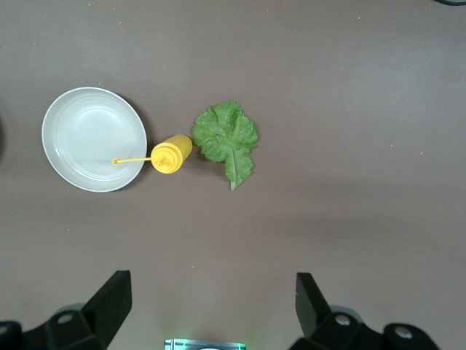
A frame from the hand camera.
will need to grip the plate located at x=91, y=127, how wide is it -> Around 19.8 centimeters
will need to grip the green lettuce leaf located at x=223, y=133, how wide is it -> Around 14.3 centimeters
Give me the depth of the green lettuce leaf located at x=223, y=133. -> Around 54.3 centimeters
